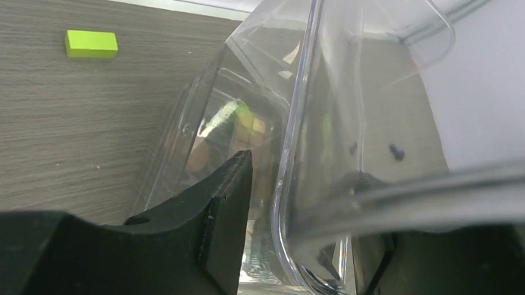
In reality, the green brick is 31 millimeters wide.
